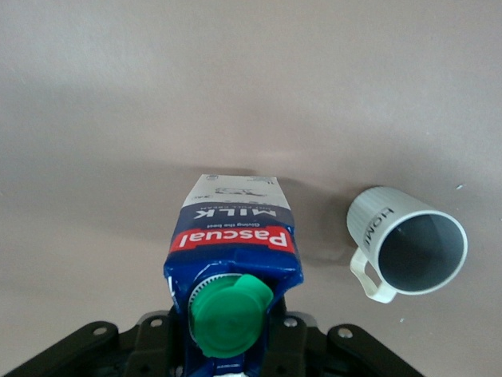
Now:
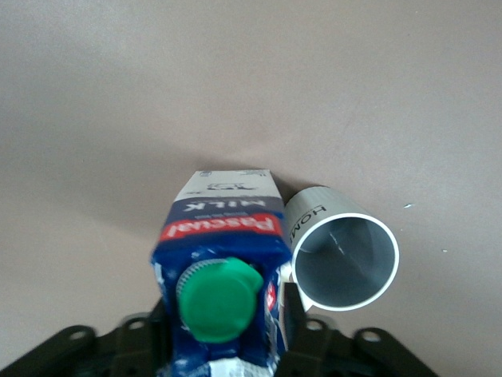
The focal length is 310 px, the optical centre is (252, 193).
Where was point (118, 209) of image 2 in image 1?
hidden
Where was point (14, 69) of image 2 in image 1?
[105, 147]
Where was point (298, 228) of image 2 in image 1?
[371, 231]
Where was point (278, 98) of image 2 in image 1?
[325, 120]
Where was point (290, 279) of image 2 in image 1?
[372, 275]
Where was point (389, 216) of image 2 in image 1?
[444, 200]
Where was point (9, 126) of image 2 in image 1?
[108, 193]
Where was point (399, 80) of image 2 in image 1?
[430, 79]
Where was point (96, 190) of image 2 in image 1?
hidden
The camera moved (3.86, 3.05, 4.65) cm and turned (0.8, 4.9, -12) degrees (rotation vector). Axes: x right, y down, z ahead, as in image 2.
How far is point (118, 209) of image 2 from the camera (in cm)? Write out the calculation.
In image 1: hidden, so can't triangulate
Depth ~ 31.3 cm
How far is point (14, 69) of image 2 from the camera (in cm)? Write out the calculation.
In image 1: (105, 147)
Lens distortion: small
Without the rotation = (105, 147) rotated by (-0.8, -4.9, 12) degrees = (85, 116)
Disparity in x = 85 - 14 = 71 px
Pixels from centre = 85 - 252 = -167 px
Depth = (focal length * move right - pixels from centre * move ahead) / disparity = (310 * 3.86 - (-167) * 4.65) / 71 = (1196.6 - (-776.55)) / 71 = 1973.15 / 71 = 27.8 cm
